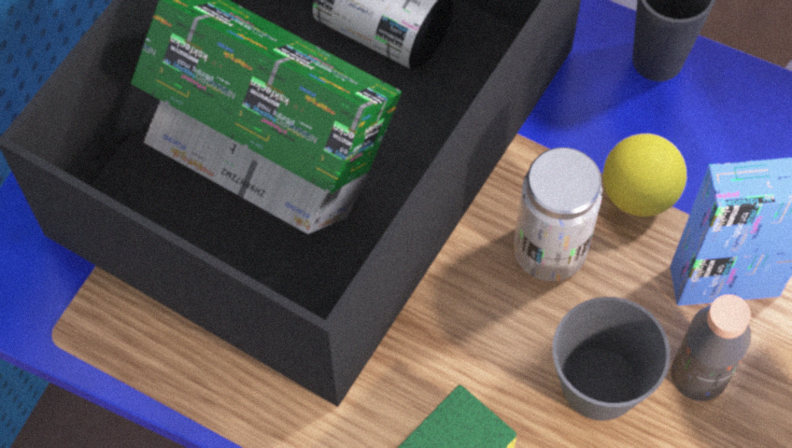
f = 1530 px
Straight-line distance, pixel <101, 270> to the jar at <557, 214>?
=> Approximately 0.4 metres
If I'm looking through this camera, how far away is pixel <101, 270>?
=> Approximately 1.3 metres
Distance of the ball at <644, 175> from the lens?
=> Approximately 1.3 metres
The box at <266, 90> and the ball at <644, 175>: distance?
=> Approximately 0.3 metres
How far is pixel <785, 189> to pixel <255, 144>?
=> Approximately 0.4 metres
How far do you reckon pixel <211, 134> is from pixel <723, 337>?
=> Approximately 0.4 metres
